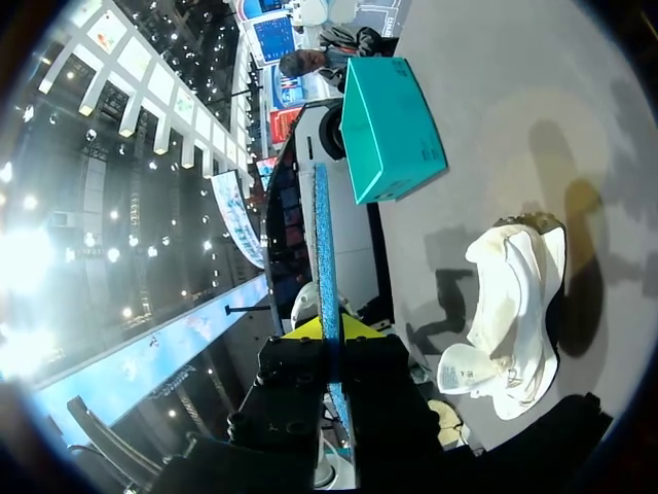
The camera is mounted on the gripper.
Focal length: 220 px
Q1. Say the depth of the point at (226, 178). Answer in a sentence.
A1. Relative to the camera, the point at (226, 178) sits at a depth of 6.18 m.

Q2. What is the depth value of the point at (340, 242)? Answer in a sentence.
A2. Seen from the camera, the point at (340, 242) lies at a depth of 2.68 m.

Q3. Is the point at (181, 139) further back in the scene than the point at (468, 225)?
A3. yes

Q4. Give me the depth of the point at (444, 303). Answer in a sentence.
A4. Along the camera's viewing axis, the point at (444, 303) is 0.47 m out.

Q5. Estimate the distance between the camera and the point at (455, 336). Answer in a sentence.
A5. The camera is separated from the point at (455, 336) by 0.42 m.

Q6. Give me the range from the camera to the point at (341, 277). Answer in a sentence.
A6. The point at (341, 277) sits 2.66 m from the camera.

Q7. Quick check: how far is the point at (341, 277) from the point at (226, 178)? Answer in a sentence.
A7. The estimated distance from the point at (226, 178) to the point at (341, 277) is 5.50 m.

